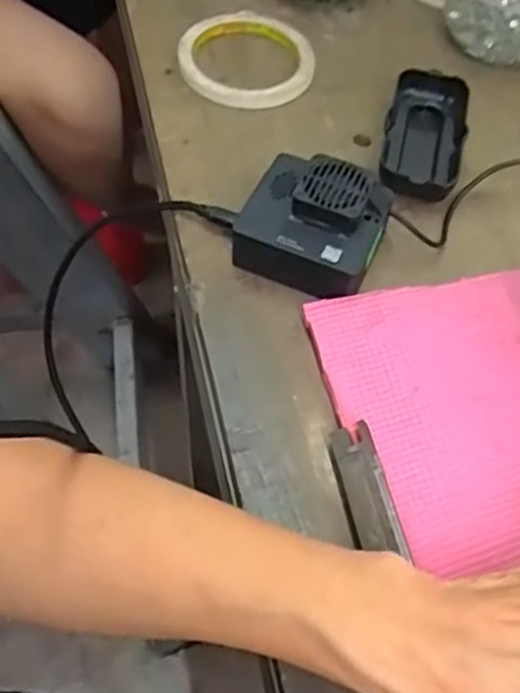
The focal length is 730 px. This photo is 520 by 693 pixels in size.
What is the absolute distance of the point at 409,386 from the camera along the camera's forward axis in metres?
0.388

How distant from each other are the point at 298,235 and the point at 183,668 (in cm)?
75.2

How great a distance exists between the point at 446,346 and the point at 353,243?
0.255 feet

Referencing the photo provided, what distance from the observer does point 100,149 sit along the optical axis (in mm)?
804

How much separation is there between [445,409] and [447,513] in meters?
0.055

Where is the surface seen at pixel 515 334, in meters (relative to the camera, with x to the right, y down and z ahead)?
(0.144, -0.007, 0.405)

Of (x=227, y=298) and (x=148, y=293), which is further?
(x=148, y=293)

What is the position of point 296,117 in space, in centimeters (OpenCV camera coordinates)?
(2.6, -16.0, 50.5)

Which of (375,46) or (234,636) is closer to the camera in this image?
(234,636)

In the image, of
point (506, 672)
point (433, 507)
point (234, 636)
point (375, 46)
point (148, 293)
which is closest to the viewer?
point (506, 672)

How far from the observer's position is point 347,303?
0.413 meters

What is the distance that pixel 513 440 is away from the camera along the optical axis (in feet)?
1.235

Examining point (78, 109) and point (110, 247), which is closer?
point (78, 109)

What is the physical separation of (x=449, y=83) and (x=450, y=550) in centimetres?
32.8

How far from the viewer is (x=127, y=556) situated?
0.287 meters

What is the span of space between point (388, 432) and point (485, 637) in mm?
127

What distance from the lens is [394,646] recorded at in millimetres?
265

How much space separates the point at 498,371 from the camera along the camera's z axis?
1.296ft

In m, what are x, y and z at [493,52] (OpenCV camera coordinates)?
(0.180, -0.226, 0.544)

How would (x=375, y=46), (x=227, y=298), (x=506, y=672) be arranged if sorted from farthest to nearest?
(x=375, y=46)
(x=227, y=298)
(x=506, y=672)

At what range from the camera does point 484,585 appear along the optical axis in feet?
0.949

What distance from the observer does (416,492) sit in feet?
1.182

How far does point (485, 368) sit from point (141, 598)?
0.709ft
